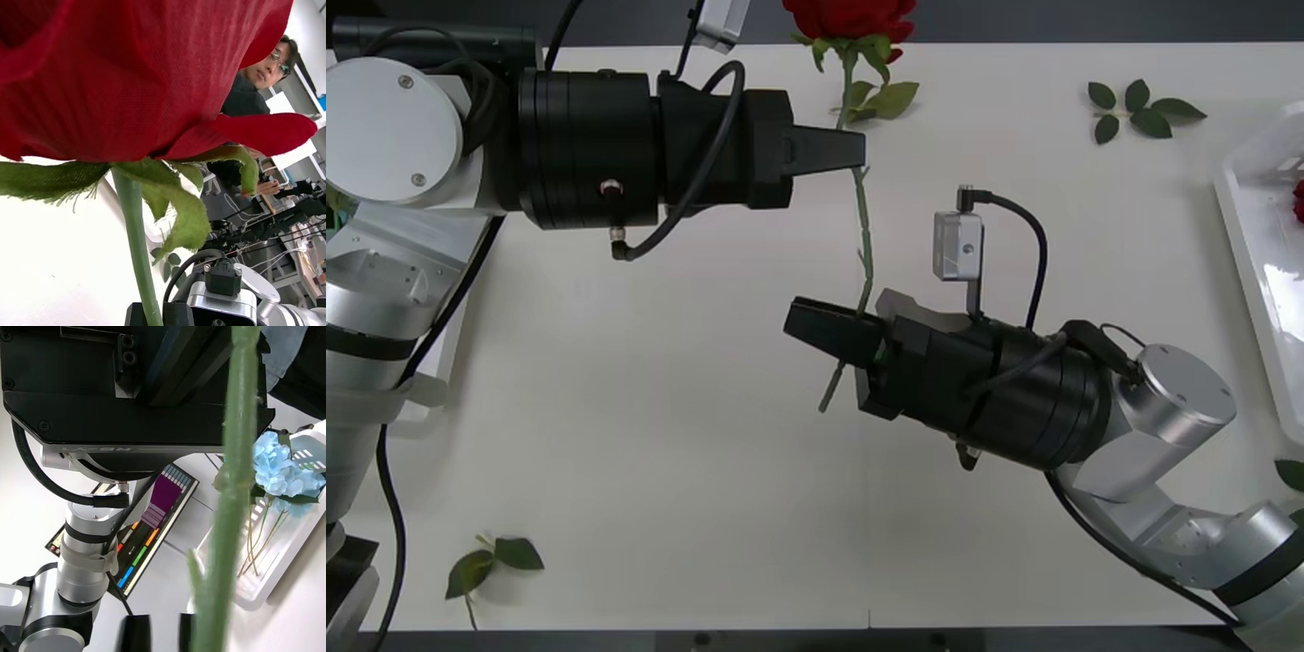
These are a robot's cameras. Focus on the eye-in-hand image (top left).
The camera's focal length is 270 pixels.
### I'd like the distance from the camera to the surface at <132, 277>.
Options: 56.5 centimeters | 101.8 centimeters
56.5 centimeters

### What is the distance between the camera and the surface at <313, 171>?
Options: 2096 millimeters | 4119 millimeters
4119 millimeters

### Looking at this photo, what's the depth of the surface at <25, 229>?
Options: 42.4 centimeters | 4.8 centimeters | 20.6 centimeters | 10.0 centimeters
42.4 centimeters

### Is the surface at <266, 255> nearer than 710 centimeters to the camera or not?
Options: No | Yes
Yes

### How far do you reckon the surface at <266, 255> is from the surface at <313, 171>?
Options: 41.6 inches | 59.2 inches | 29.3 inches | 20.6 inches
59.2 inches

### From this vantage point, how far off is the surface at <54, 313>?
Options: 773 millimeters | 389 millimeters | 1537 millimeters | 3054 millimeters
389 millimeters

